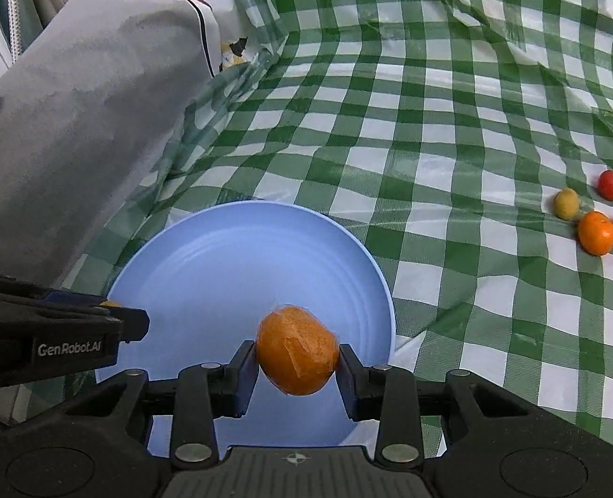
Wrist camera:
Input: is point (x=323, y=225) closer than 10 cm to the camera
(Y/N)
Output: N
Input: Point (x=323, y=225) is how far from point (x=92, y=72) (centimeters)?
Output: 26.9 cm
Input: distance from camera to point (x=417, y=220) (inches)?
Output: 10.4 in
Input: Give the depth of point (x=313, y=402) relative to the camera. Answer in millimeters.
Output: 191 mm
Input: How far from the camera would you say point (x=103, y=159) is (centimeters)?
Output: 29.7 cm
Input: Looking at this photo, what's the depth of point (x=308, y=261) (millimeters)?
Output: 244 mm
